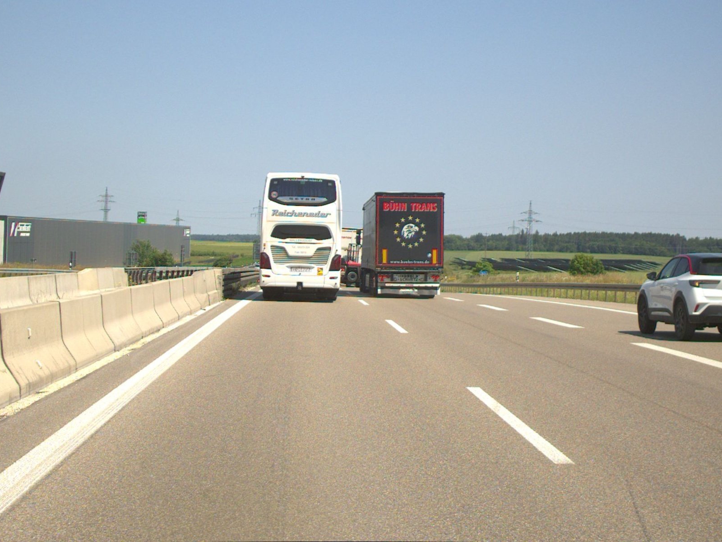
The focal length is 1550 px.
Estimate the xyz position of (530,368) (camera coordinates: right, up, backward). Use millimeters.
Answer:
(2188, -1254, -19979)

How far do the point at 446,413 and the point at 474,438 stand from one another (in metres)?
1.85

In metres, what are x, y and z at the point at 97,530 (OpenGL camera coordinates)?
(-1.43, -1.39, -8.37)

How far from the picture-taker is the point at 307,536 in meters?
8.28

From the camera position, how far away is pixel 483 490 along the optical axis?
983 centimetres

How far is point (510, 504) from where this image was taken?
30.5ft

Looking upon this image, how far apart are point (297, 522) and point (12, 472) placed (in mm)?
2632

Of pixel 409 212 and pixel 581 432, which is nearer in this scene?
pixel 581 432

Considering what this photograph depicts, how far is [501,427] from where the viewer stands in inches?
528

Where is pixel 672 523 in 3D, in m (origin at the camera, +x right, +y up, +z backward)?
(1.76, -1.42, -8.80)

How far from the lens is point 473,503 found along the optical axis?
367 inches

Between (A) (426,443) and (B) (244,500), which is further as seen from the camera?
(A) (426,443)

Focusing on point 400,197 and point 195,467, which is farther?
point 400,197

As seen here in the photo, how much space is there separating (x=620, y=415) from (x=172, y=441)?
457cm

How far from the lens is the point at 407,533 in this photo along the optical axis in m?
8.36

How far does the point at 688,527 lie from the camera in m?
8.69

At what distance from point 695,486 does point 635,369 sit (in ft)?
32.2

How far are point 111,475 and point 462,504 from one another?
242 cm

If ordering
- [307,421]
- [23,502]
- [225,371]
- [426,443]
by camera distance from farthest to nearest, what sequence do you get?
[225,371] > [307,421] > [426,443] > [23,502]

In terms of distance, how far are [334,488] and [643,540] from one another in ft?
7.50

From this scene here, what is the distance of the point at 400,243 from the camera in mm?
56778

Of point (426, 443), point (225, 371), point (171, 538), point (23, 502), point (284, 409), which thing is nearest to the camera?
point (171, 538)

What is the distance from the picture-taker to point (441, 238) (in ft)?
186
